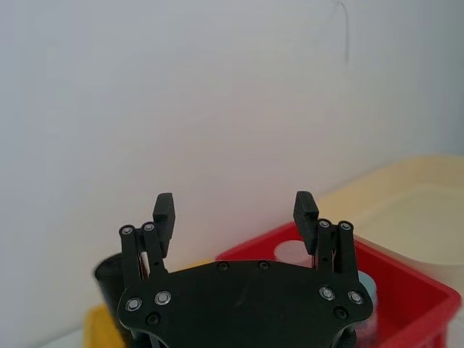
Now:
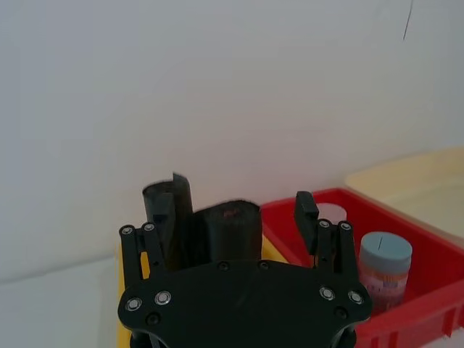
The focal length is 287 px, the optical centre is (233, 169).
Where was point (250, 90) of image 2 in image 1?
[189, 123]
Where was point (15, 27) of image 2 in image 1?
out of view
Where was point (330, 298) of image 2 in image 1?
on the gripper
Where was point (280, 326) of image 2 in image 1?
on the gripper
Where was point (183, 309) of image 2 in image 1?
on the gripper
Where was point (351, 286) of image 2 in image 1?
on the gripper
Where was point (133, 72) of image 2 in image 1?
[58, 127]
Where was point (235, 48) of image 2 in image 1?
[166, 84]
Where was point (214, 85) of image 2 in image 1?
[150, 125]
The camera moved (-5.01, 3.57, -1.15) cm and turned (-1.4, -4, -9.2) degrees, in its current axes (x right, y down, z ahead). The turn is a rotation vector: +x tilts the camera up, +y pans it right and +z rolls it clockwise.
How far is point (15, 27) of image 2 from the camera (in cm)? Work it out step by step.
Match in image 1: out of view, so can't triangulate
Depth ~ 33.0 cm
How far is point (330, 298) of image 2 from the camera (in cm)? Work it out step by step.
Match in image 1: it moves with the camera, so can't triangulate
Depth ~ 10.6 cm
